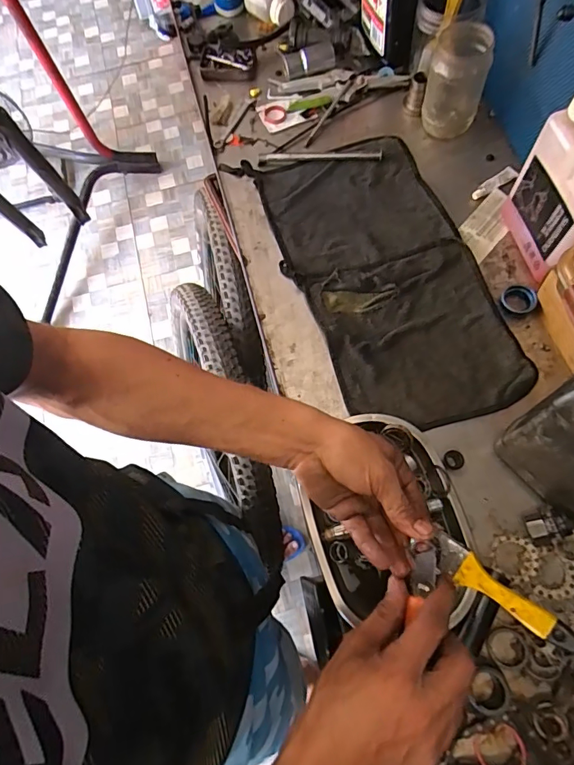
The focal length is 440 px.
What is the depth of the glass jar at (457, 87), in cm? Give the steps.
Edges: (473, 21), (436, 138)
Real size ≈ 17.1 cm
Apparent size = √((473 − 436)² + (138 − 21)²) = 123 px
Distance = focal length × real size ÷ apparent size = 440 × 17.1 ÷ 123 = 61.2 cm
